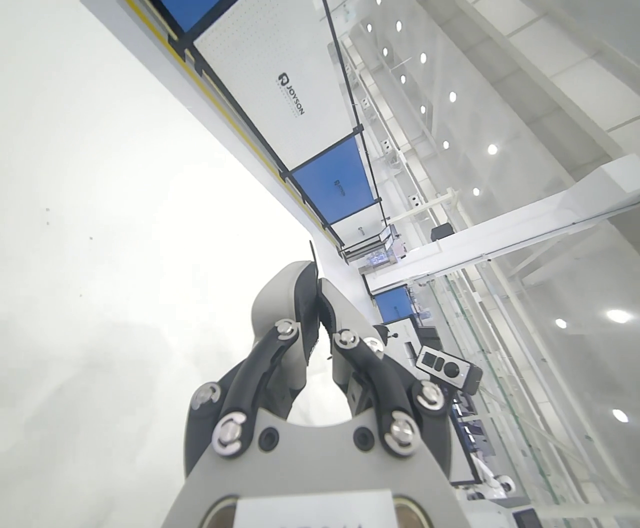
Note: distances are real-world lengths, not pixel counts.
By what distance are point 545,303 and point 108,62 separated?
6.079 metres

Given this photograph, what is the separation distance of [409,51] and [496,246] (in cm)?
483.9

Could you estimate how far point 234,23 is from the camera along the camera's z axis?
4.724 ft

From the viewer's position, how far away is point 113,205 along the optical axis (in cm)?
20.6

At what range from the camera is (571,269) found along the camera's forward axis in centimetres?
353.6

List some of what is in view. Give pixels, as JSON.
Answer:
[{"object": "tie", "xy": [313, 250]}]

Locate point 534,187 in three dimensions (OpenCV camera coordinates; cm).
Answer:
(359.2, -149.6, 363.7)

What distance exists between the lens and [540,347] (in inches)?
169.89

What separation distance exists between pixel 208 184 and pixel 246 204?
9.8 cm

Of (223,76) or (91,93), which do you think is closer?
(91,93)

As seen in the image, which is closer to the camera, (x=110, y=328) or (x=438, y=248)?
(x=110, y=328)

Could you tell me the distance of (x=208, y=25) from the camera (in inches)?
56.75

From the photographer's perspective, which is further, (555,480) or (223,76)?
(555,480)

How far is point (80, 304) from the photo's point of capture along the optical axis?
0.158 meters

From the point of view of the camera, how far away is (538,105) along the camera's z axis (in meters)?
3.223

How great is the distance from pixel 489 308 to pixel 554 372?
1534 millimetres

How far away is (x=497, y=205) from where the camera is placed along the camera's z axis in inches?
173.57

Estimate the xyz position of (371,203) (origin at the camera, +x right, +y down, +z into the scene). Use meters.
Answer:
(0.788, -1.072, 3.220)
